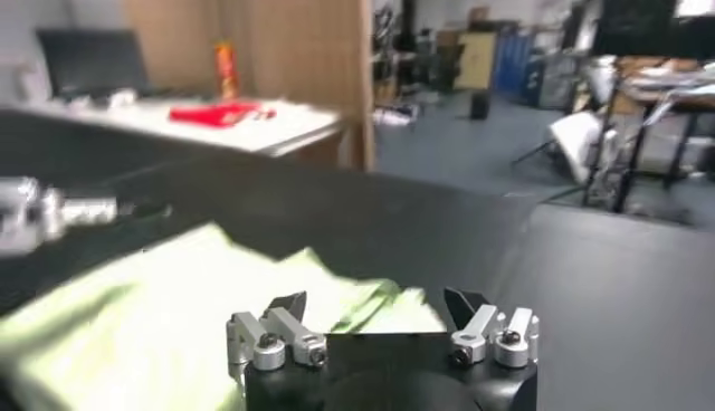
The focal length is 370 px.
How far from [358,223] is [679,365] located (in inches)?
13.25

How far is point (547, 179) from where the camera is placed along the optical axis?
9.550 feet

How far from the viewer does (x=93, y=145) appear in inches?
33.30

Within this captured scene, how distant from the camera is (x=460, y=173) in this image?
3.06 m

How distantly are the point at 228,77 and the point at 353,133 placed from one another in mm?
577

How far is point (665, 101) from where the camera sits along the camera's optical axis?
164.9 cm

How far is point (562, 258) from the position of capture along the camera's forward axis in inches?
15.87

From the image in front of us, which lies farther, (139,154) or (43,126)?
(43,126)

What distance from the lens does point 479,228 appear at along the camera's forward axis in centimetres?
47.0

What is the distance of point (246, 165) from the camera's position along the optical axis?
69.9cm

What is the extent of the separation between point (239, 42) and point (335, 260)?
1468mm

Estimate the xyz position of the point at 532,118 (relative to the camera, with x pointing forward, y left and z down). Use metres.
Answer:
(5.065, -2.391, -1.287)

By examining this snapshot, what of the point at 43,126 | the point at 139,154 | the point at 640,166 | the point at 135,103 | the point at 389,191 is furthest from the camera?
the point at 640,166

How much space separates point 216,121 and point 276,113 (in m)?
0.18

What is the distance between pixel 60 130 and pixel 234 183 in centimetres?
74.4

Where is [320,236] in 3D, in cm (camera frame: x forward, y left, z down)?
(45.9, 4.9, 3.0)

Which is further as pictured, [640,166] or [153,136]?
[640,166]

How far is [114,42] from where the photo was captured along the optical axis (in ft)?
4.50

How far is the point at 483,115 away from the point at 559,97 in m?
1.45

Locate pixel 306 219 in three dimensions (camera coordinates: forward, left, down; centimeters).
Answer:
(50.0, 7.2, 1.0)

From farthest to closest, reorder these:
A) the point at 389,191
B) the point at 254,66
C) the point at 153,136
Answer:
the point at 254,66
the point at 153,136
the point at 389,191

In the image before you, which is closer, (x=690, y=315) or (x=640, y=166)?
(x=690, y=315)

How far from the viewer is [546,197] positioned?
257.8cm
